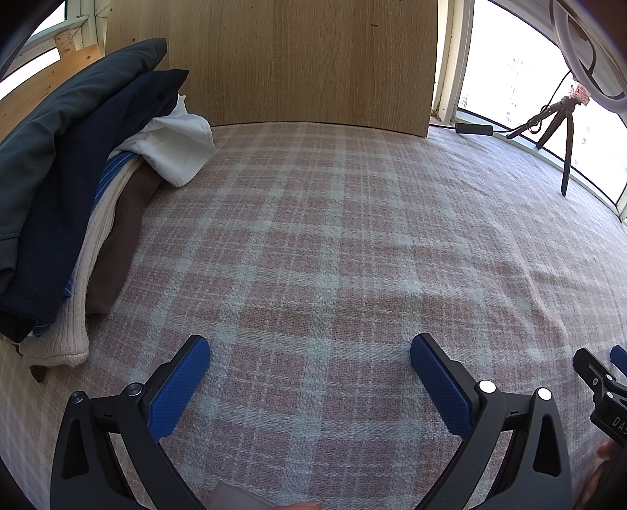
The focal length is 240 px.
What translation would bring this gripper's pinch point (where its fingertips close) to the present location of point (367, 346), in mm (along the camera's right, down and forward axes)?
(29, 8, -12)

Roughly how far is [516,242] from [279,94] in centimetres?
32.8

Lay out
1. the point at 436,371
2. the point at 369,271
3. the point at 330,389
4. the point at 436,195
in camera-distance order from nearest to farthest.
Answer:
1. the point at 436,371
2. the point at 330,389
3. the point at 369,271
4. the point at 436,195

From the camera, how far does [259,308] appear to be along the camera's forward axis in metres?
0.130

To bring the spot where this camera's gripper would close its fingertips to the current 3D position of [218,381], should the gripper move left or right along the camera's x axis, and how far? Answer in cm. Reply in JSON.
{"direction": "left", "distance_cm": 4.7}

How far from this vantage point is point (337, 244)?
15.8 centimetres

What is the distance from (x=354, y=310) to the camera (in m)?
0.130

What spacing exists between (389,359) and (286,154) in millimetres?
211

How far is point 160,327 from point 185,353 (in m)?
0.051

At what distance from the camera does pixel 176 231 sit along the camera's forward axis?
0.169 meters

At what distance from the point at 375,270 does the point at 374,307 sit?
0.084 ft

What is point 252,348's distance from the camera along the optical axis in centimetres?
11.7

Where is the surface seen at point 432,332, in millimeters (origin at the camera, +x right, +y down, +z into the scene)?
(68, 39, 120)

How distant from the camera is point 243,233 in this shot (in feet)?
0.539

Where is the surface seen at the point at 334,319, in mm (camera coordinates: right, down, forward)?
(12, 30, 127)

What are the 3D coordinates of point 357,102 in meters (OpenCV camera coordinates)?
(0.058, -0.207, 0.256)

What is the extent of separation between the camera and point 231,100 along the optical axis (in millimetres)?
269

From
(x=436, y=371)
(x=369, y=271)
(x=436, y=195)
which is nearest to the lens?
(x=436, y=371)

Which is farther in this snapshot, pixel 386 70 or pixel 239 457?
pixel 386 70

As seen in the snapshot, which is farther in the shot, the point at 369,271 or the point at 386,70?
the point at 386,70

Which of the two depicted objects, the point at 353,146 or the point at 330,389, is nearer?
the point at 330,389

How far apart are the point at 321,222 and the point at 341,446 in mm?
140

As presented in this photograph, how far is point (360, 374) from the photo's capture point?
0.361 ft

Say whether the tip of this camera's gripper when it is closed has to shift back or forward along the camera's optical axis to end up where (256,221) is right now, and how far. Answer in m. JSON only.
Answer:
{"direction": "forward", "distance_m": 0.040}

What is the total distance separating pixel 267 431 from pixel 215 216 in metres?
0.153

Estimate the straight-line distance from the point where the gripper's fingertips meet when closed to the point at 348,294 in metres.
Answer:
0.028

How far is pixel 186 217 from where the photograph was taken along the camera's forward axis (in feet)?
0.581
